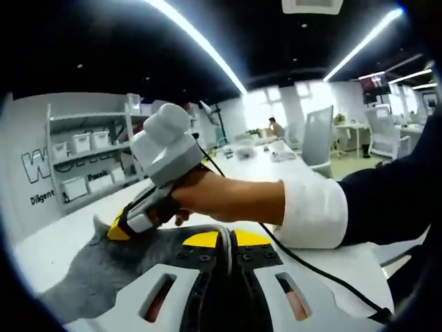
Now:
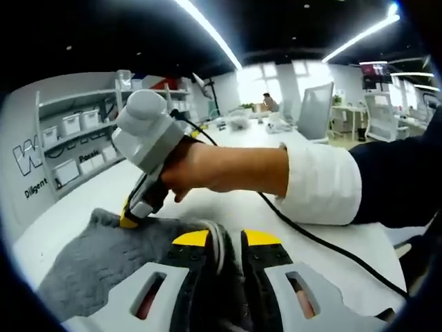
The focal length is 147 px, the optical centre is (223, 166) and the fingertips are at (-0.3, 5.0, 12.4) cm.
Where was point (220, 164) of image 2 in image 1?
[226, 194]
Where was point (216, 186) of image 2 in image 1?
[221, 216]
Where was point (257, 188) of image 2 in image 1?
[258, 219]
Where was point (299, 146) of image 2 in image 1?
[294, 180]
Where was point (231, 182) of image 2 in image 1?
[234, 213]
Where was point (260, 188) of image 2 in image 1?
[261, 218]
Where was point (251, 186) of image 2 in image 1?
[252, 216]
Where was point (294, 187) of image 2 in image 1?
[289, 216]
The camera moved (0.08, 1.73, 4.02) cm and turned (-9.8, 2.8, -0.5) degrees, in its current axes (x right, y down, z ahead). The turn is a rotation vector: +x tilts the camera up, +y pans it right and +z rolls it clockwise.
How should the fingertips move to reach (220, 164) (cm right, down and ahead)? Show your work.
In image 1: (226, 194)
Lens distortion: small
Corrected for the turn = (226, 194) rotated by (9.8, -2.8, 0.5) degrees = (219, 169)
Disparity in y = 169 - 164 = 5 px, too small to triangulate
Estimated depth ≈ 15.1 cm
Right of the camera = (x - centre x) * depth / focal length = (220 - 223) * 15.1 / 147 = -0.3 cm
Down from the camera = (y - centre y) * depth / focal length = (164 - 166) * 15.1 / 147 = -0.2 cm
Offset = (right, down, depth) - fingertips = (-0.3, -0.2, 15.1) - (-0.3, 5.0, 12.4) = (0.0, -5.2, 2.7) cm
Is that point where the fingertips would close? no
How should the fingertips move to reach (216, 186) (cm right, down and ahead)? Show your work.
In image 1: (221, 216)
Lens distortion: small
Corrected for the turn = (221, 216) rotated by (9.8, -2.8, 0.5) degrees = (214, 189)
Disparity in y = 189 - 186 = 3 px, too small to triangulate
Estimated depth ≈ 16.1 cm
Right of the camera = (x - centre x) * depth / focal length = (216 - 223) * 16.1 / 147 = -0.8 cm
Down from the camera = (y - centre y) * depth / focal length = (186 - 166) * 16.1 / 147 = 2.2 cm
Offset = (right, down, depth) - fingertips = (-0.8, 2.2, 16.1) - (-0.3, 5.0, 12.4) = (-0.5, -2.8, 3.7) cm
Is that point where the fingertips would close? no
